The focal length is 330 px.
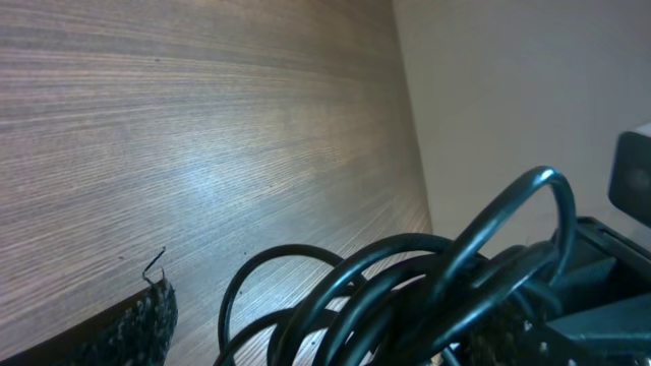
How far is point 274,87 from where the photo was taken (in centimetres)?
40.5

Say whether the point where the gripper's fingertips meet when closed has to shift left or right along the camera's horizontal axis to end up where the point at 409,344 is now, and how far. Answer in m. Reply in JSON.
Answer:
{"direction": "right", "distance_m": 0.024}

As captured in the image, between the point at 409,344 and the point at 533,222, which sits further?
the point at 533,222

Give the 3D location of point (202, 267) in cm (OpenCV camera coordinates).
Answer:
(-11.0, 7.5, 29.4)

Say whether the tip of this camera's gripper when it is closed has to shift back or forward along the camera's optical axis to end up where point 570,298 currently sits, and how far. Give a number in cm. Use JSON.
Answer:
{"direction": "forward", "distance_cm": 4.0}

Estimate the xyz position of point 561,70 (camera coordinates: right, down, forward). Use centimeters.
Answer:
(51.2, -24.7, 70.9)

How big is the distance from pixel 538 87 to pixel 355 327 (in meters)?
0.838

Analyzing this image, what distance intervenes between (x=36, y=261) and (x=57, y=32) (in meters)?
0.150

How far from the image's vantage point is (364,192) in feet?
1.934

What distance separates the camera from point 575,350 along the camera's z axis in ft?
0.199

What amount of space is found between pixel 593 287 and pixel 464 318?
9.2 cm

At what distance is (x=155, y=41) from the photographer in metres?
0.278

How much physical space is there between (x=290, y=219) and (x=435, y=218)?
0.633m

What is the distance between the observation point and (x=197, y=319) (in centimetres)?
28.4

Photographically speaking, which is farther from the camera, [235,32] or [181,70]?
[235,32]

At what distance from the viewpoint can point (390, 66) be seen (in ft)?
2.544

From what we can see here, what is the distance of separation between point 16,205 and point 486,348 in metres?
0.250

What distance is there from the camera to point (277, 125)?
40.3 centimetres

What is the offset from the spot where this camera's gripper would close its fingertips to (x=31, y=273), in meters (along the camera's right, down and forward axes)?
(-0.174, 0.020, 0.099)

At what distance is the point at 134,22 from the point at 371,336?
29.6cm

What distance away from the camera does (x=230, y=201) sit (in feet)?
1.077

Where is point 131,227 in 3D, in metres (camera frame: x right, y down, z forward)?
(-0.145, 0.032, 0.245)

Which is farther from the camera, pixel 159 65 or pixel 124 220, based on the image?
pixel 159 65

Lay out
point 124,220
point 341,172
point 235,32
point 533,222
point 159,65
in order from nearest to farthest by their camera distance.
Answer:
point 124,220
point 159,65
point 235,32
point 341,172
point 533,222

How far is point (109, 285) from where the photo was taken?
0.750 feet

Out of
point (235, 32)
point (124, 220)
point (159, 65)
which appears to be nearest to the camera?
point (124, 220)

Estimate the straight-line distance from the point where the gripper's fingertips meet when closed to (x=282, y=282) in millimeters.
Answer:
301
